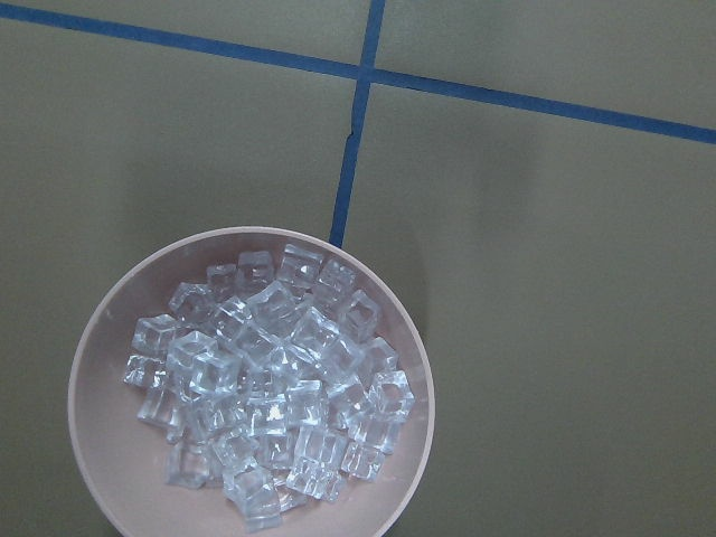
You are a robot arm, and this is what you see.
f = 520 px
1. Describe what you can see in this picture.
A round pale pink container holding many clear, ice-like cubes sits on a greyish-beige surface marked with crossing blue lines.
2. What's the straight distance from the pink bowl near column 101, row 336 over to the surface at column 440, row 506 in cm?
26.8
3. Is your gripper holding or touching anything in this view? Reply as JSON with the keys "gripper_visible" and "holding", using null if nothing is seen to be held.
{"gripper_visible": false, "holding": null}
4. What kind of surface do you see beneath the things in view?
It is a flat greyish-beige surface with blue lines crossing it.
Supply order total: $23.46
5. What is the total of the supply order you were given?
The supply order total is $23.46.
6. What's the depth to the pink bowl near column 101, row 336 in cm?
29.7
